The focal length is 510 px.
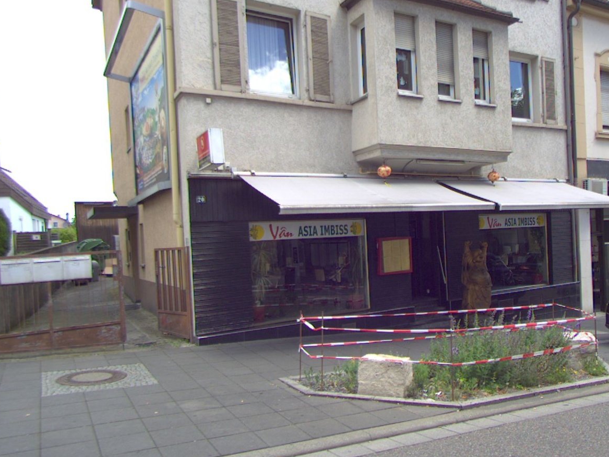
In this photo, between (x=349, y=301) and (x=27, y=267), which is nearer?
(x=27, y=267)

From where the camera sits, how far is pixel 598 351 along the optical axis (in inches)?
311

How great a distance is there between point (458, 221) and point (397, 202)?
3.73 m

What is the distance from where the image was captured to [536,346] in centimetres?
637

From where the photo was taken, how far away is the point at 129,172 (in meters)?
13.6

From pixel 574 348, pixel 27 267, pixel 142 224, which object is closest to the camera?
pixel 574 348

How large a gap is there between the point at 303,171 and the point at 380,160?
165 centimetres

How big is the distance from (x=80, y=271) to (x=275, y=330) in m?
3.20

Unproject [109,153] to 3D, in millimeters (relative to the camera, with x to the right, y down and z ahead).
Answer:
(-6204, -2300, 17115)

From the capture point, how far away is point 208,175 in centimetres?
862

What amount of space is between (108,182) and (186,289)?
10130 mm

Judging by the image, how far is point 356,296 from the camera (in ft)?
33.2

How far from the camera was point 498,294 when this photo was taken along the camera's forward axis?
1143 cm

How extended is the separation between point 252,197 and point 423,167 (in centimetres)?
377

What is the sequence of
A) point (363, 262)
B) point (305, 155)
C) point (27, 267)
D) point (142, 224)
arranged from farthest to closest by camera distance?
point (142, 224)
point (363, 262)
point (305, 155)
point (27, 267)

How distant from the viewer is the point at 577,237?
13.1 meters

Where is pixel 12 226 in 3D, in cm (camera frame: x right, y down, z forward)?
(-1984, -11, 3689)

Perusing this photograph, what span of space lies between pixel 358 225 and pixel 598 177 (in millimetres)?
7241

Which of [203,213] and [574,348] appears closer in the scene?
[574,348]

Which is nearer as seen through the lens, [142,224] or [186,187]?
[186,187]

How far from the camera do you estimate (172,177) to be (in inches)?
351

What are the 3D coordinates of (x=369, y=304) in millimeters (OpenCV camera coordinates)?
(1287, 1445, 10079)

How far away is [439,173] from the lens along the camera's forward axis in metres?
11.0
